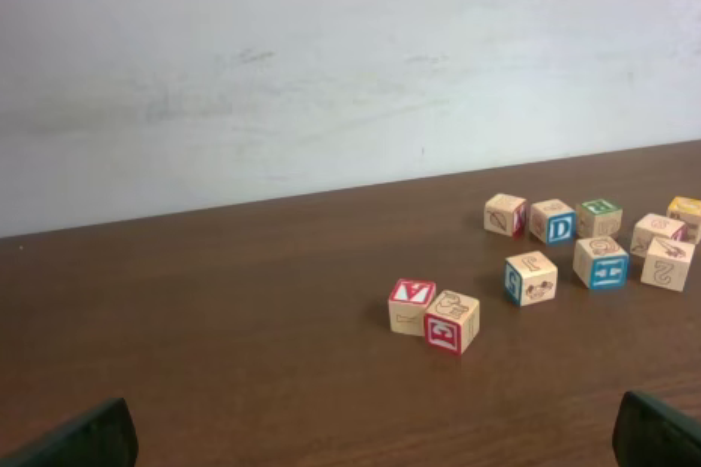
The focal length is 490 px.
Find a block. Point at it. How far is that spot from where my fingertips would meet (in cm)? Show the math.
Where the fingertips would meet: pixel (373, 422), depth ≈ 9.5 cm
Block: pixel (453, 317), depth ≈ 33.9 cm
Forward = object depth - fingertip depth = 33.9 - 9.5 = 24.4 cm
Right of the fingertips ≈ 5.3 cm
Down from the fingertips ≈ 1.4 cm
Straight-line distance = √(forward² + right² + down²) = √(24.4² + 5.3² + 1.4²) = 25.0 cm
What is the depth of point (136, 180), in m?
0.593
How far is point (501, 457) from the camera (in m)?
0.277
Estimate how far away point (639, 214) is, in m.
0.505
